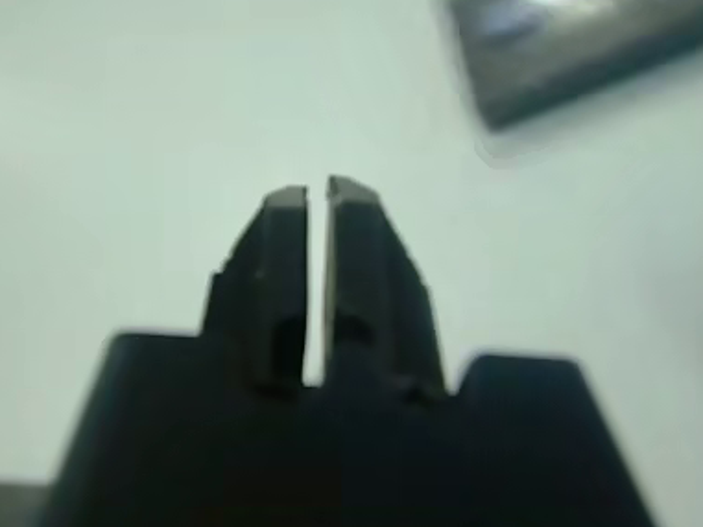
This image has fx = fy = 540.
distance from the surface at (369, 139) to the surface at (334, 128) ... 2.3 centimetres.
the surface at (6, 6) z distance from camera ... 46.2 centimetres.
the surface at (454, 2) to the surface at (198, 19) dist ... 18.2 centimetres.
range to the surface at (369, 139) ... 25.4 centimetres.
distance from camera to the surface at (530, 218) ... 20.7 centimetres.
the surface at (530, 218) / the surface at (6, 6) distance ... 50.4 centimetres.
